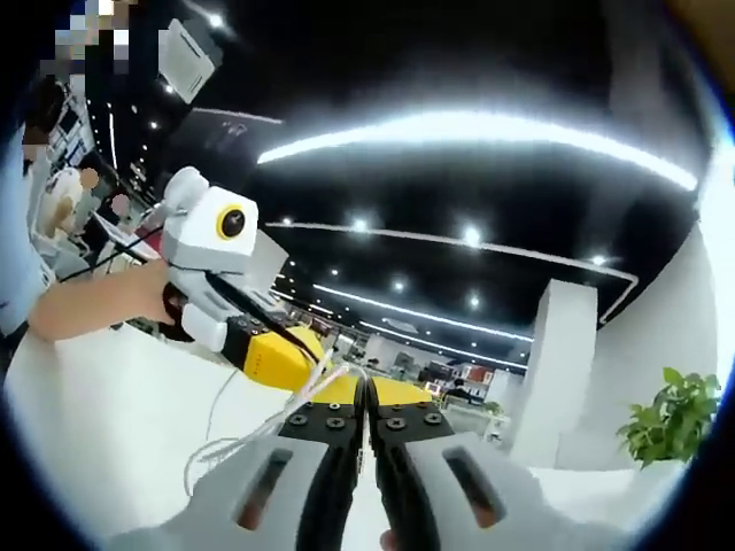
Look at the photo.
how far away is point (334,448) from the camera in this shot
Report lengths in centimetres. Roughly 6.0 cm.
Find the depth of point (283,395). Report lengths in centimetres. Roughly 72.9 cm.
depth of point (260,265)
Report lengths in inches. Roughly 178.4 in.
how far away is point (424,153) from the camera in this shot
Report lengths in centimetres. Roughly 214.0 cm.
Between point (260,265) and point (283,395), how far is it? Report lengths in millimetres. Roughly 4257 mm.
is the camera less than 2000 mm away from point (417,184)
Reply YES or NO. NO.
